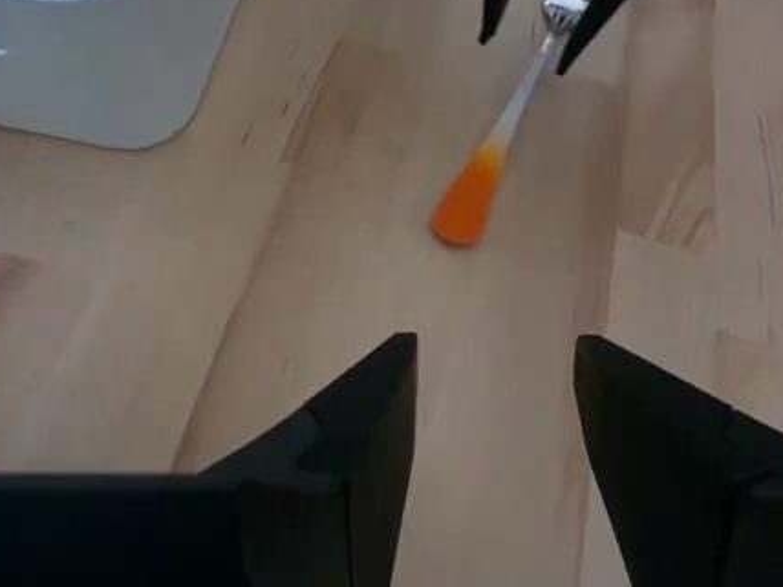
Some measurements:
Estimate how far the orange-handled fork sits to the left or right of the gripper tips. left 0.2 inches
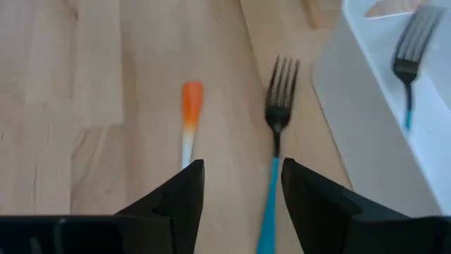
Estimate how far the orange-tipped utensil sits to the left or right of the gripper tips. left 1.6 inches
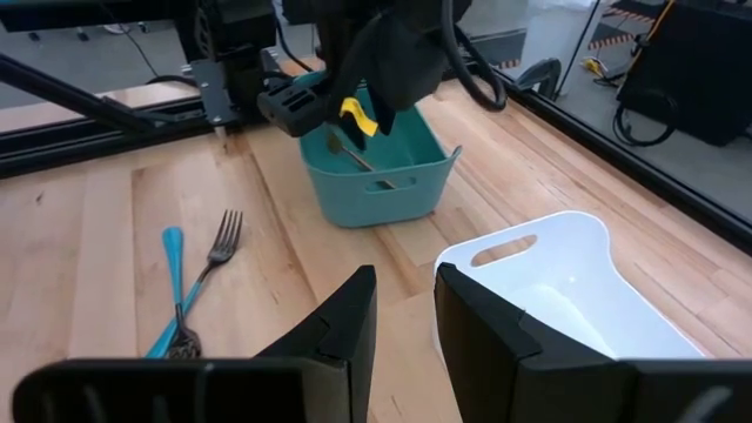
Estimate how far the fork at x=228, y=234 sits to the left or right of the gripper tips. left 5.9 inches
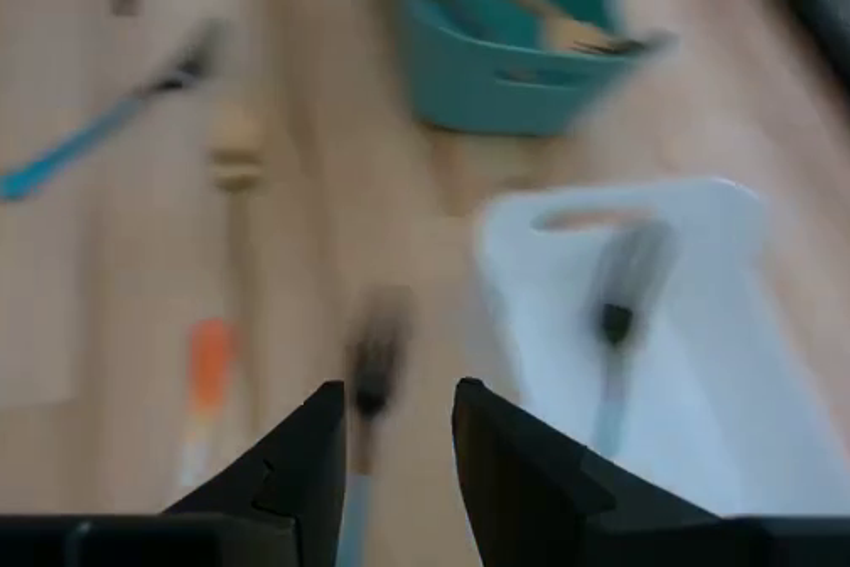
Estimate how far the teal handle at x=17, y=184 sits to the left or right of the gripper tips. left 7.9 inches
